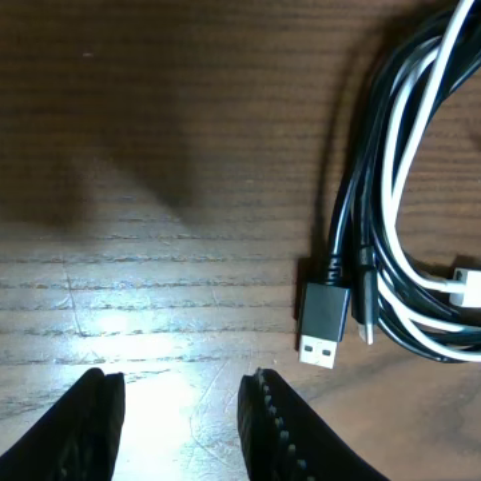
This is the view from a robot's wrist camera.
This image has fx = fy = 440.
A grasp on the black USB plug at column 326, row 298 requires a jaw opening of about 1.4 cm.
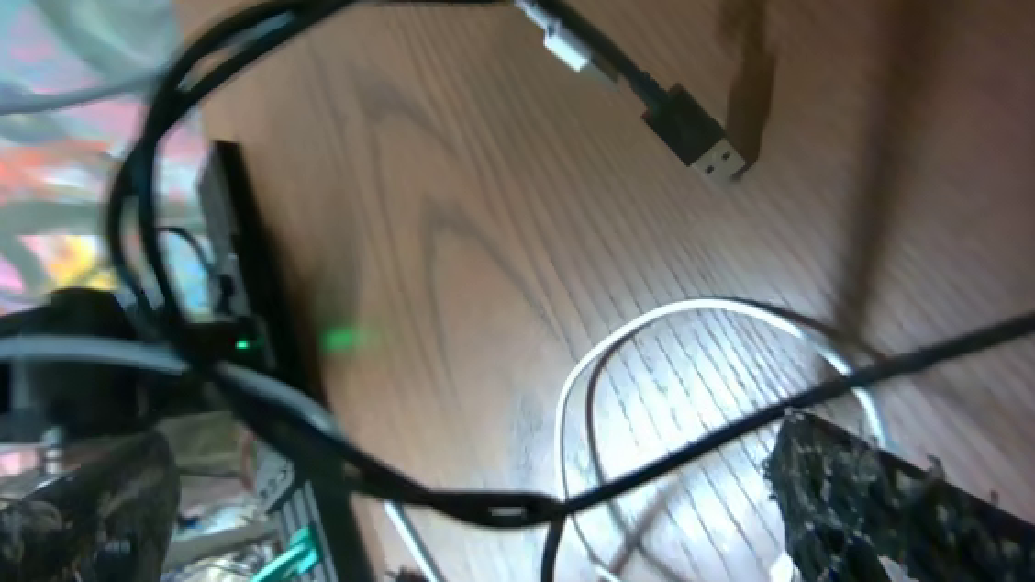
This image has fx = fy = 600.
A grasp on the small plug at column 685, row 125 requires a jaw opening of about 1.4 cm.
